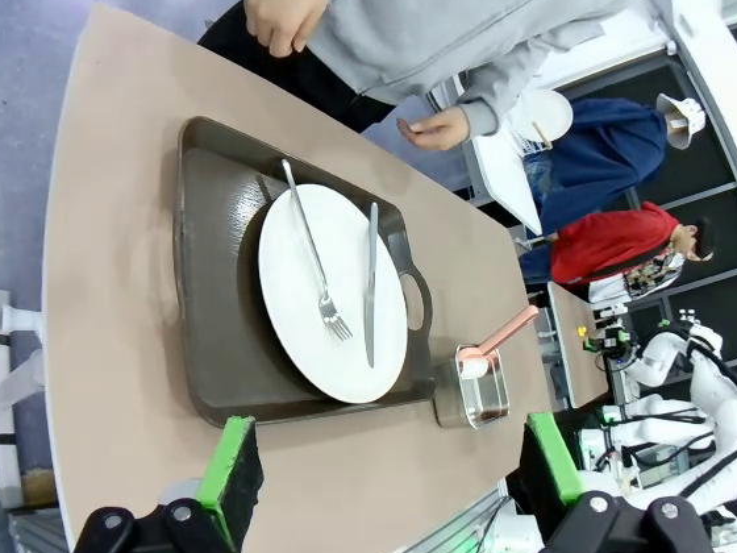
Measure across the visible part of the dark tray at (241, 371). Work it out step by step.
Real size: about 28.0 cm
Edge pixels: (290, 156), (316, 415)
Size in pixels = sqrt((316 - 290)^2 + (415 - 156)^2) = 260 px
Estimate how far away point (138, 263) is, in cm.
35.3
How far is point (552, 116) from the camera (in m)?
1.822
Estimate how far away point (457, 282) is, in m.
0.887
